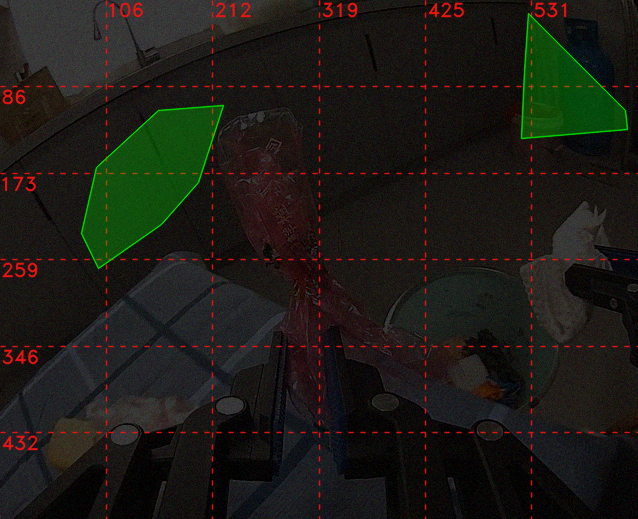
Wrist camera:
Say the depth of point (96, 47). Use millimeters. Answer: approximately 1059 millimeters
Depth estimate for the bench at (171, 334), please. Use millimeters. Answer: approximately 333 millimeters
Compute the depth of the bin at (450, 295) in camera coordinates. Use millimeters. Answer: approximately 462 millimeters
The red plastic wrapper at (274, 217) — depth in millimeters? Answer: approximately 126 millimeters
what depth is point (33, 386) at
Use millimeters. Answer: approximately 298 millimeters
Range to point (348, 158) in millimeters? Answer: approximately 1280 millimeters
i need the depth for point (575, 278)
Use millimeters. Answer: approximately 146 millimeters
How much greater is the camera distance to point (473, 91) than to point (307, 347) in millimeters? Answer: approximately 1277 millimeters
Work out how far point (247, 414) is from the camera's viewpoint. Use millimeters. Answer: approximately 74 millimeters
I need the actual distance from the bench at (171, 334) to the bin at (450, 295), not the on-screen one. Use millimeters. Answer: approximately 365 millimeters
